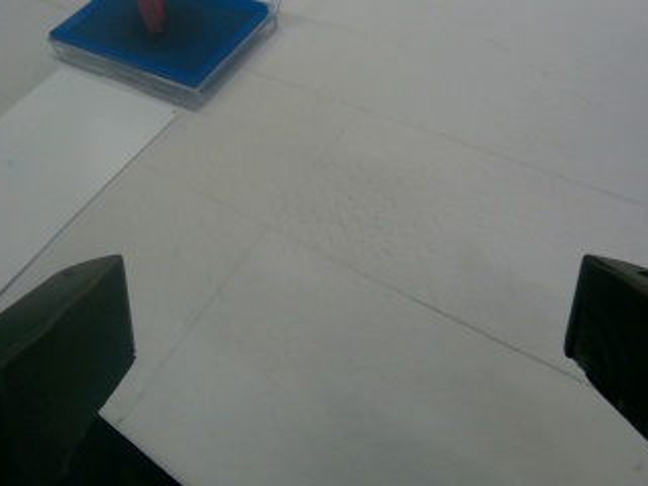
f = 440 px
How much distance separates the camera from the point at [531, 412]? around 16.6 cm
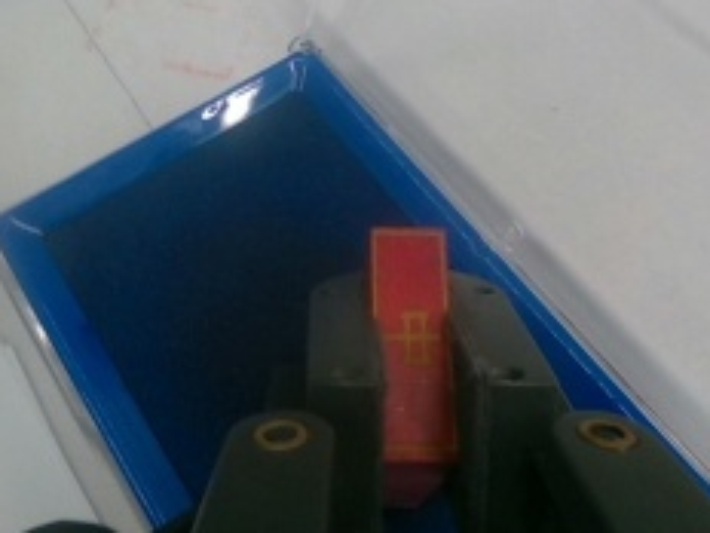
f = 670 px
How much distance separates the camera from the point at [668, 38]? around 18.4 cm
